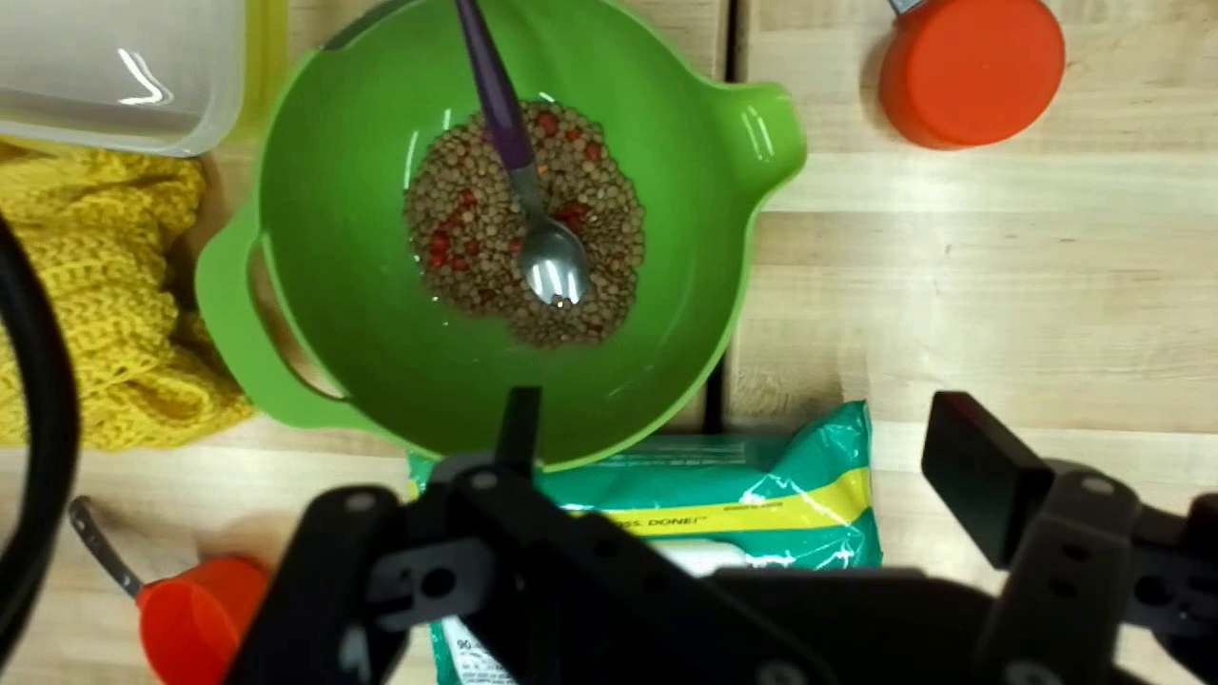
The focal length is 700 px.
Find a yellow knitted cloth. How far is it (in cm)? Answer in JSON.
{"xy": [99, 205], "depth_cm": 31.4}
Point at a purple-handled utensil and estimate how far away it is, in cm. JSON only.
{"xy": [552, 260], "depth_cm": 32.0}
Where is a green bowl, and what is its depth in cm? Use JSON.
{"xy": [424, 364], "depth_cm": 33.2}
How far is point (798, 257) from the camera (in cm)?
33.5
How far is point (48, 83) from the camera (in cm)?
35.0
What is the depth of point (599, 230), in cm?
32.7
